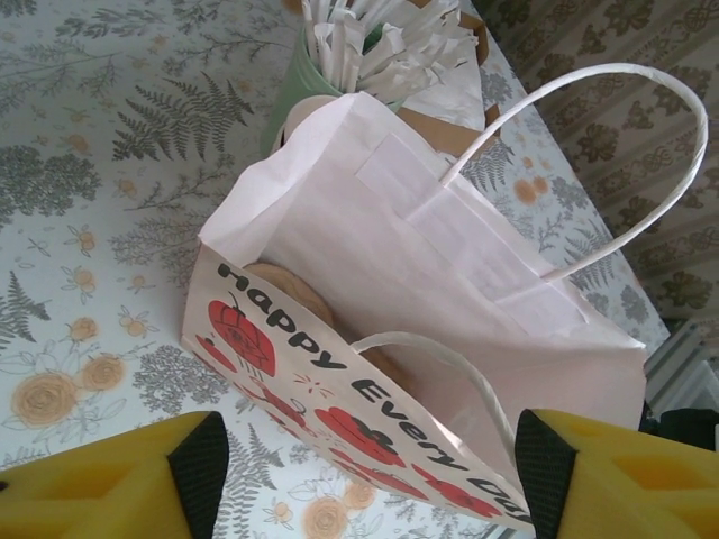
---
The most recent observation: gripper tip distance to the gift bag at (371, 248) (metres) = 0.218
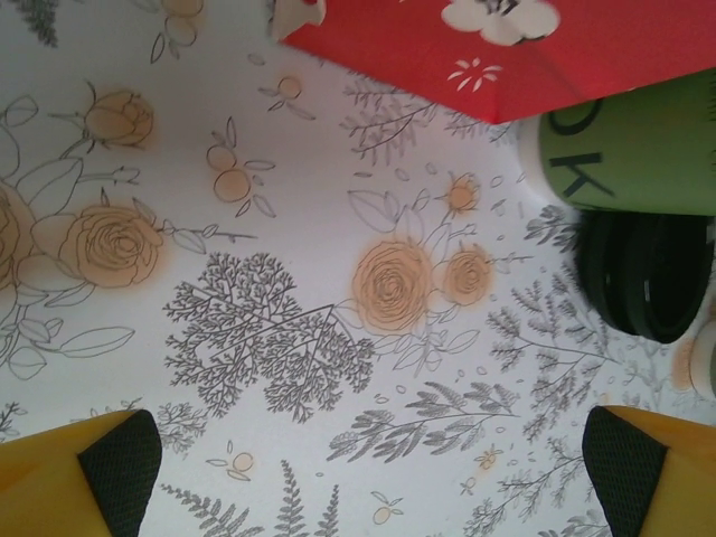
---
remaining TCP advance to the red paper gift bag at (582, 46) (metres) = 0.085
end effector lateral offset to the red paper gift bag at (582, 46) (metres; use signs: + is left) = -0.068
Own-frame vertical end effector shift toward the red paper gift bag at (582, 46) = up
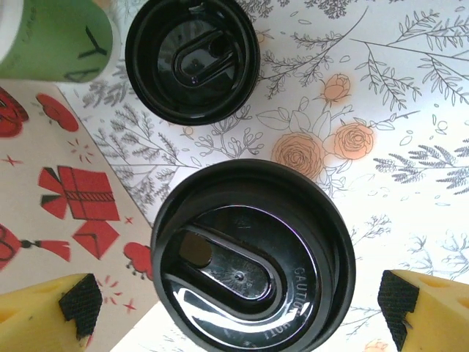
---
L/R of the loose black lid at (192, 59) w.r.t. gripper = left
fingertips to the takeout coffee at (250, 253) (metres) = 0.021
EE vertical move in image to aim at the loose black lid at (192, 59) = up
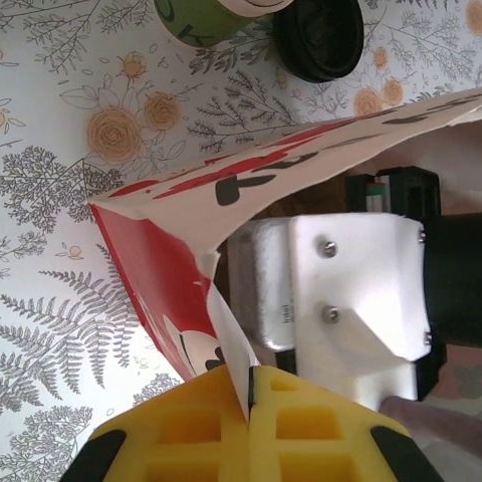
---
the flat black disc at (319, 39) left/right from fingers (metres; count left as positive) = -0.069
